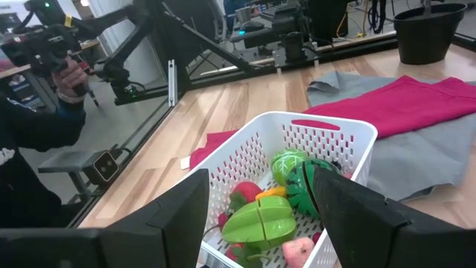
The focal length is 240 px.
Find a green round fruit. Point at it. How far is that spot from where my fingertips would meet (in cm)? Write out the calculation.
Where the fingertips would meet: at (262, 176), depth ≈ 10.9 cm
Green round fruit: at (290, 157), depth ≈ 28.4 cm
Ahead = object depth - fingertip depth = 28.4 - 10.9 = 17.5 cm
Right of the fingertips ≈ 5.0 cm
Down from the fingertips ≈ 0.7 cm
Total distance = sqrt(ahead^2 + right^2 + down^2) = sqrt(17.5^2 + 5.0^2 + 0.7^2) = 18.2 cm
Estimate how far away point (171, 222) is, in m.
0.062
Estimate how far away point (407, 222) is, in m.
0.060
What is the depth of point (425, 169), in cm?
28.2
